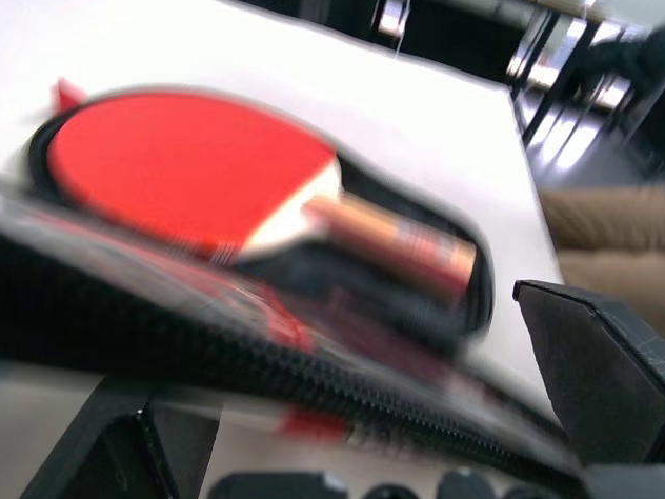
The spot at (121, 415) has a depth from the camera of 6.2 cm.
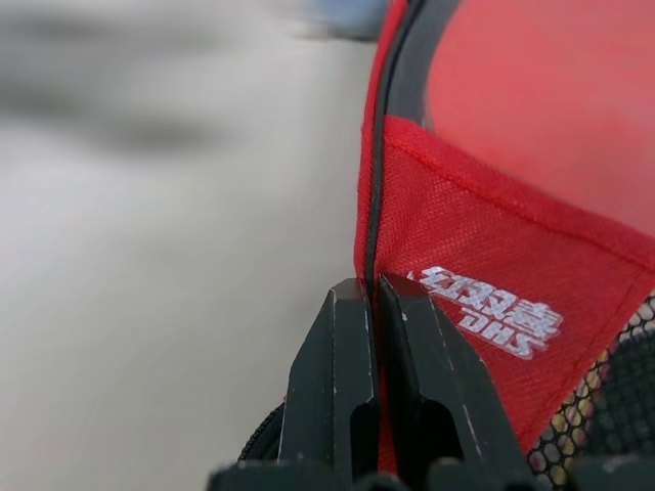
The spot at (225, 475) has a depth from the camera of 5.1 cm.
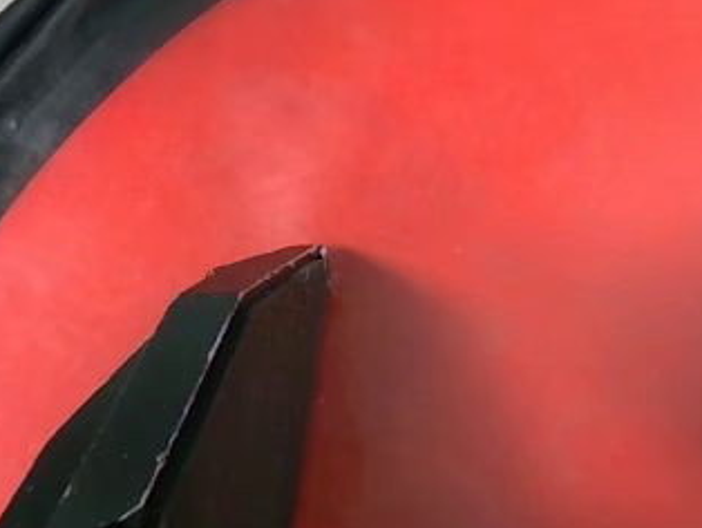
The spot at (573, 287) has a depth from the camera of 10.2 cm.
